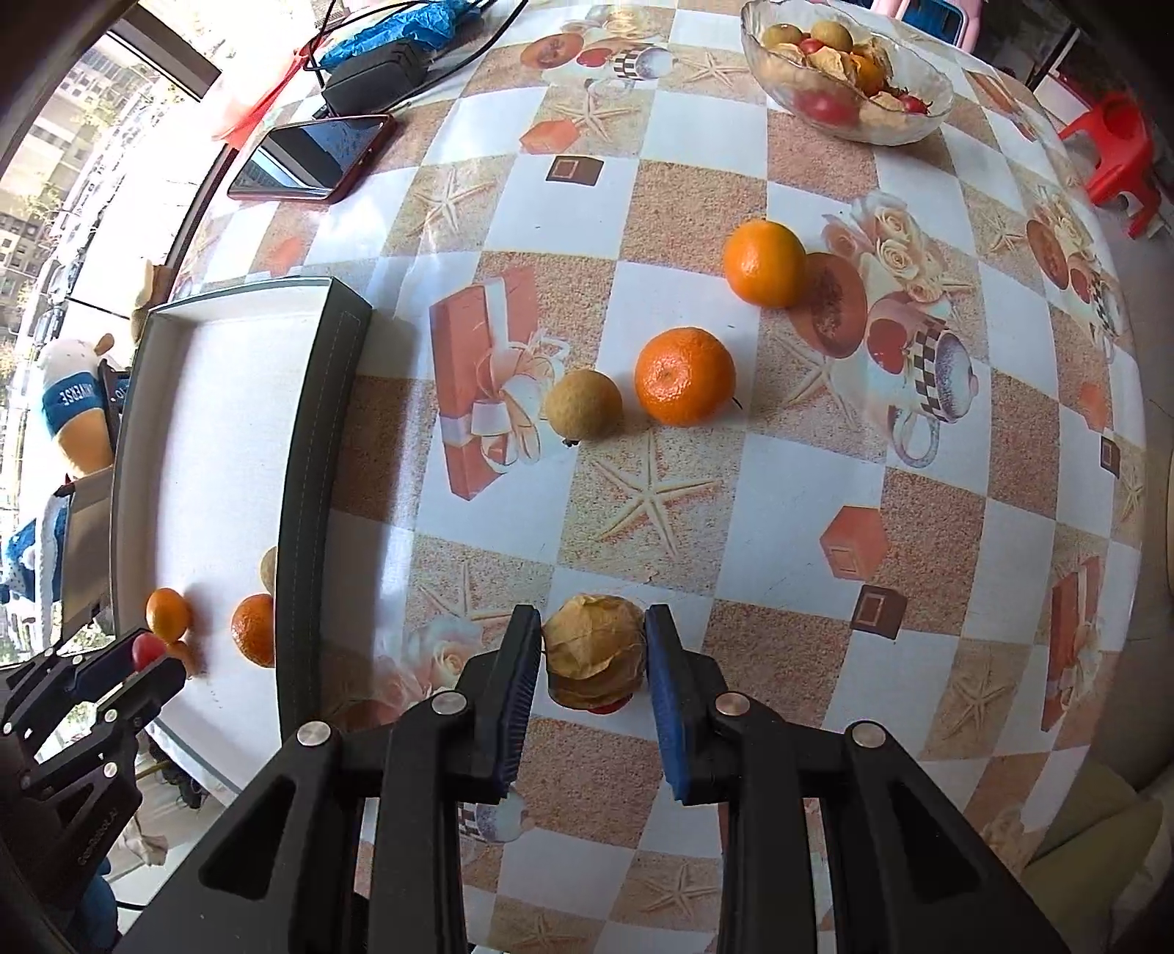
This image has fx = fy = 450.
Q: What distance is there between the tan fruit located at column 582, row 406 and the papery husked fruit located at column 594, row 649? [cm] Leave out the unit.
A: 8.4
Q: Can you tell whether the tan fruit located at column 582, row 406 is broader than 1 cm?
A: yes
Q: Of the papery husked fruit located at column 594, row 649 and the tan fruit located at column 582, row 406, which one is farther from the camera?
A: tan fruit
